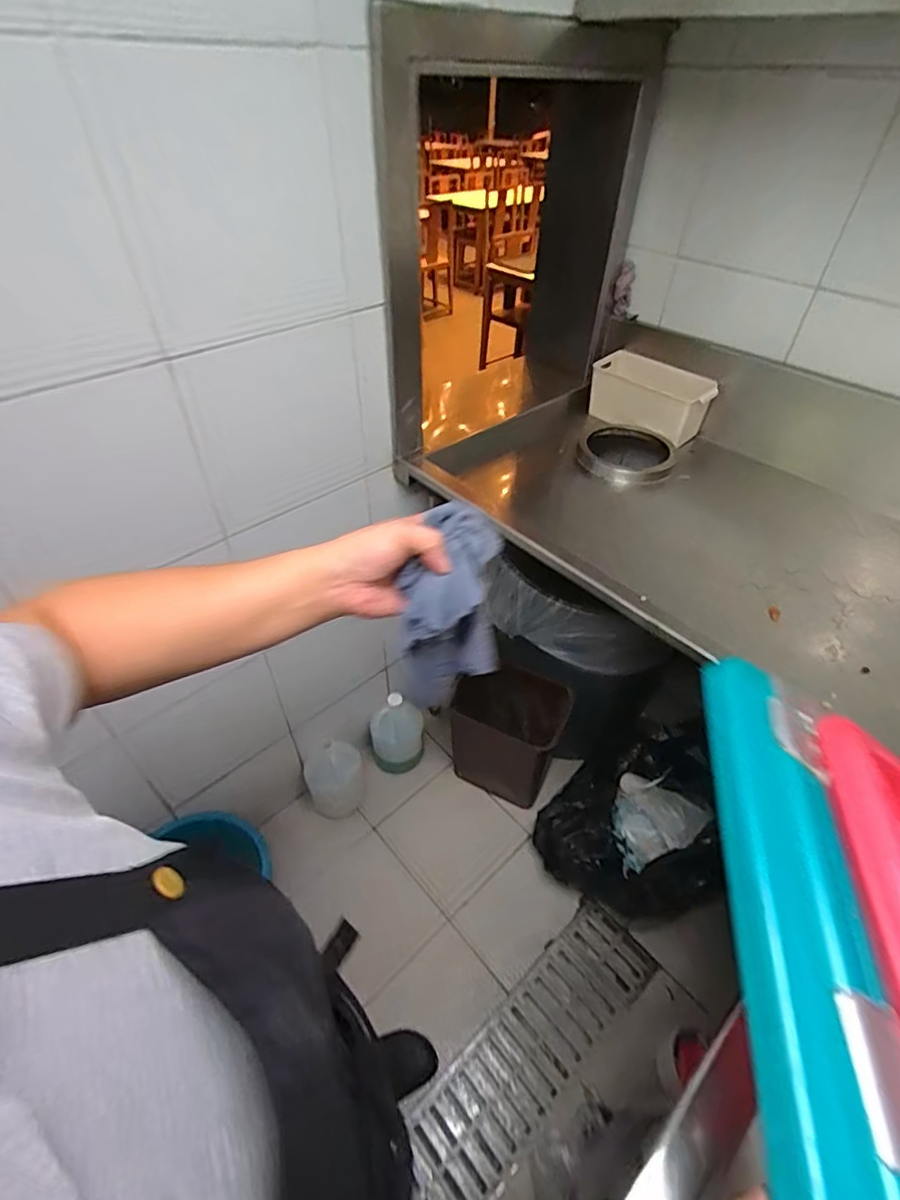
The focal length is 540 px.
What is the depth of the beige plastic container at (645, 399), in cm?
132.4
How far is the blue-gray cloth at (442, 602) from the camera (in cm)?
51.7
